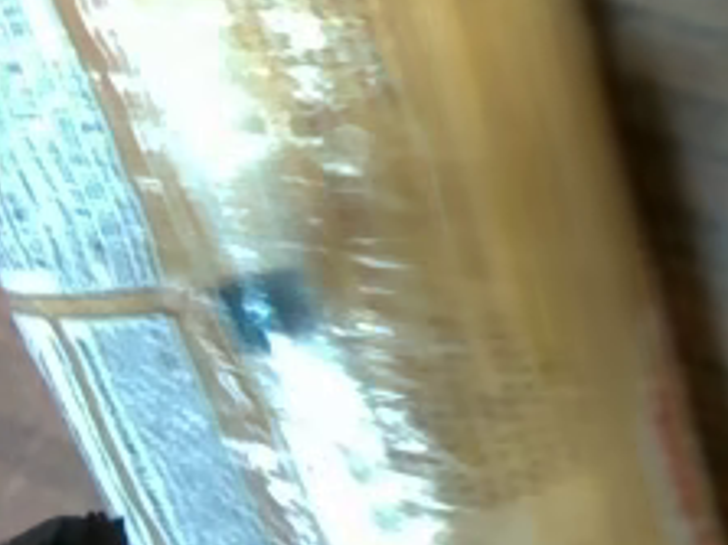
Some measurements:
**Question:** what depth is the point at (569,422) at
**Answer:** roughly 12.4 cm

**Question:** How far back from the lens is the point at (115,207)?
**Answer:** roughly 12.6 cm

**Question:** Report the depth difference of the point at (24,442) with respect to the point at (279,288).
**Answer:** roughly 8.9 cm

